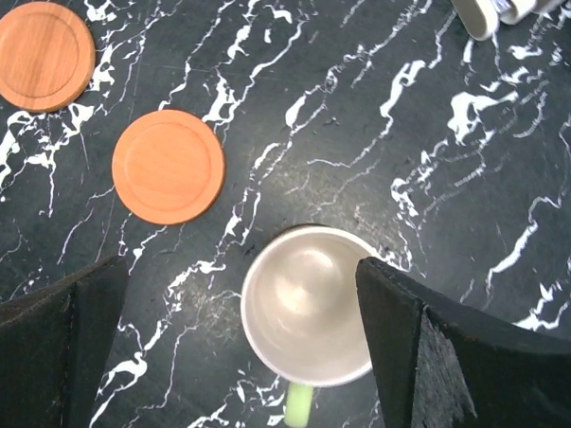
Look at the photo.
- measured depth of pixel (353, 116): 32.2 centimetres
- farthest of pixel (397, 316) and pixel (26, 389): pixel (397, 316)
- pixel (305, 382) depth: 21.1 centimetres
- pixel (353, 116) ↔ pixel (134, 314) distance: 23.2 centimetres
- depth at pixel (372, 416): 31.7 centimetres
